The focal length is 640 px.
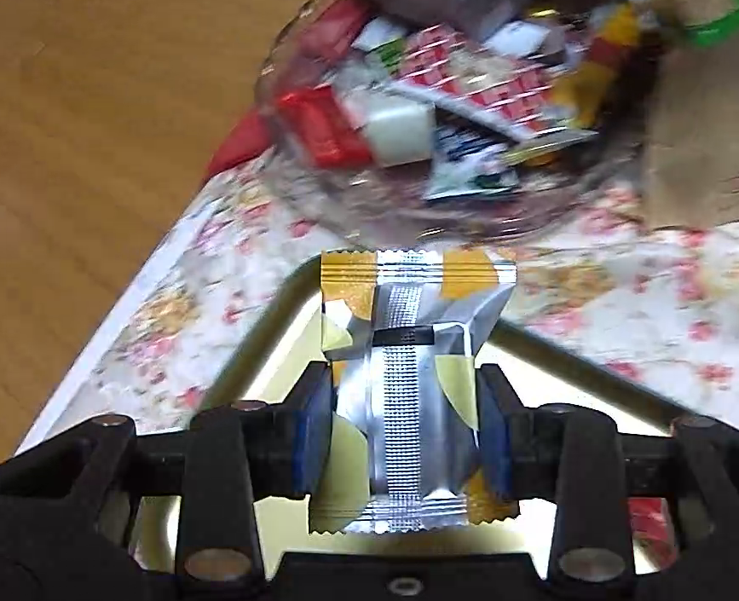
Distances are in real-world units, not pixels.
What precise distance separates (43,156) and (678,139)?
34.82 inches

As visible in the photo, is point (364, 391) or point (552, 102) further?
point (552, 102)

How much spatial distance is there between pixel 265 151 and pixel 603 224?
20.4 cm

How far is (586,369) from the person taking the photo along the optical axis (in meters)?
0.295

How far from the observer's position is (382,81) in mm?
359

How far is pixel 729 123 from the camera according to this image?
28.0 centimetres

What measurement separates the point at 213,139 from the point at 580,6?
0.551m

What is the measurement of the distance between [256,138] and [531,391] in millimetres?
233

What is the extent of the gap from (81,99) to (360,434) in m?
0.951

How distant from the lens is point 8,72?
0.978 meters

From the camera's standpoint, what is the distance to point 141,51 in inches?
36.21

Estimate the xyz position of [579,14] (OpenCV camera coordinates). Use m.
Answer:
(0.143, -0.194, 0.387)

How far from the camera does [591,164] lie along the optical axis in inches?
13.28

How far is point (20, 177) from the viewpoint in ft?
2.814

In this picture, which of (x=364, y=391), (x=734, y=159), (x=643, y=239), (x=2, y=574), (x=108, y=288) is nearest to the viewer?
(x=2, y=574)

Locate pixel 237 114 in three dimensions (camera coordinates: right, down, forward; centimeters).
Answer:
(-18.1, -24.7, 82.1)

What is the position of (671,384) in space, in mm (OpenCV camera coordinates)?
(156, 47, 305)

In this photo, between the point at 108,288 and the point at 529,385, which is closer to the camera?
the point at 529,385

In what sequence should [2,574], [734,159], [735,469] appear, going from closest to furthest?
1. [2,574]
2. [735,469]
3. [734,159]

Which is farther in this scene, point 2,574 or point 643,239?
point 643,239

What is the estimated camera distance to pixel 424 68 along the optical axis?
339mm

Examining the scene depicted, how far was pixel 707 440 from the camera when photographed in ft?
0.281

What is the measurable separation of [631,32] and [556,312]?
0.664 feet
